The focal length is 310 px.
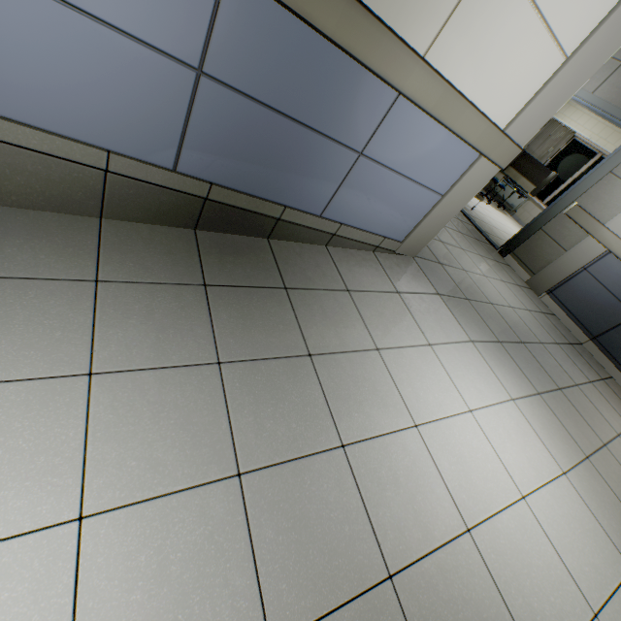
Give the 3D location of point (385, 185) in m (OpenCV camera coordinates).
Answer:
(0.54, -0.90, 2.24)

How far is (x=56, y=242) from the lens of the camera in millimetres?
1542

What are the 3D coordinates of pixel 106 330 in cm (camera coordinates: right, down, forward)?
(-90, 9, 137)

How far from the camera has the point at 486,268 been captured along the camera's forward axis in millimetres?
4195

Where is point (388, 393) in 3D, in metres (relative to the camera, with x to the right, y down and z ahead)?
(0.45, 0.48, 1.80)

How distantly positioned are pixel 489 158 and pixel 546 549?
243 centimetres

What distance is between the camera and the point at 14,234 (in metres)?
1.47

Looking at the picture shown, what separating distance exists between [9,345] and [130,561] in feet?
2.95

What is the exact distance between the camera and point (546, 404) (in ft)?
8.16

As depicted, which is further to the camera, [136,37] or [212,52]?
[212,52]

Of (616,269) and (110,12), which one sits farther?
(616,269)

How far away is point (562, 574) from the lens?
1521 millimetres

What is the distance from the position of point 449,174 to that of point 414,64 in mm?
945

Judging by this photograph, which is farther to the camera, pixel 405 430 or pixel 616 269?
pixel 616 269

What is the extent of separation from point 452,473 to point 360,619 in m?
0.82

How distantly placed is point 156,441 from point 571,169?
11.8 m

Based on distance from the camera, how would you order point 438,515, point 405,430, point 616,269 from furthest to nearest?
point 616,269
point 405,430
point 438,515

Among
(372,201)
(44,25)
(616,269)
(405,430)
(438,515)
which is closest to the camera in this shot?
(44,25)

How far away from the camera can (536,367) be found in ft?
9.40

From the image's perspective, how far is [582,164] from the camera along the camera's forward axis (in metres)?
8.51

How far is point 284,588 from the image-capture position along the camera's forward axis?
1.06 meters

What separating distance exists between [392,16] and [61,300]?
1990mm

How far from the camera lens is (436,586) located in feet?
4.12
